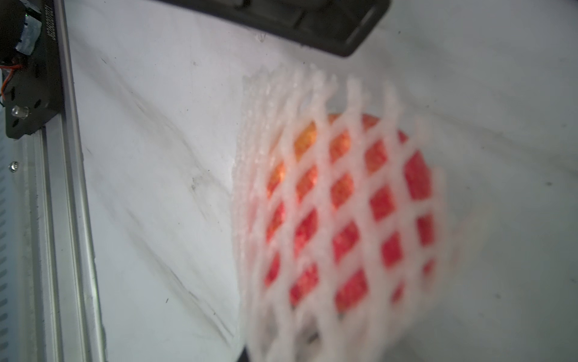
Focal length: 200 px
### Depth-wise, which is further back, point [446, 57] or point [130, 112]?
point [130, 112]

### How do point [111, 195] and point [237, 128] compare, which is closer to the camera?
point [237, 128]

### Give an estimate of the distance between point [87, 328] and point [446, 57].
about 27.2 cm

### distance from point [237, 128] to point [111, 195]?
about 11.4 cm

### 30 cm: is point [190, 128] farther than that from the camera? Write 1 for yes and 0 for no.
0

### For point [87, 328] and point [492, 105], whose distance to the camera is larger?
point [87, 328]

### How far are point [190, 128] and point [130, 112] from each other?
about 6.2 cm

